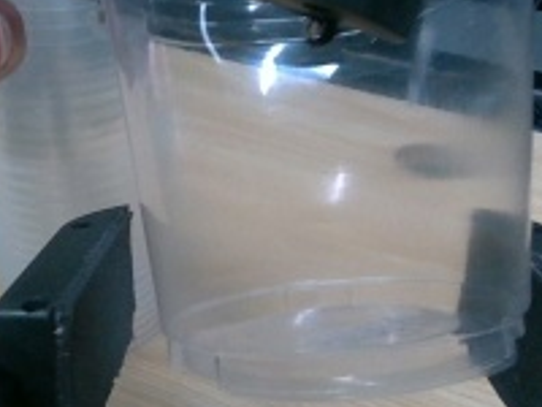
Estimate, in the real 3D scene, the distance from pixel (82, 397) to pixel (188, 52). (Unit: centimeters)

~4.7 centimeters

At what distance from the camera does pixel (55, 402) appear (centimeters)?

That's 7.2 centimeters.

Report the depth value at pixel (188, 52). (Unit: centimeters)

Close to 7.0 centimeters.

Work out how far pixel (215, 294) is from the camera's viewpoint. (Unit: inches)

Maybe 2.9 inches.

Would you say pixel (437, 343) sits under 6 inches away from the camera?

Yep

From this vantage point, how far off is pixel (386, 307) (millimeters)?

Its depth is about 71 millimeters.

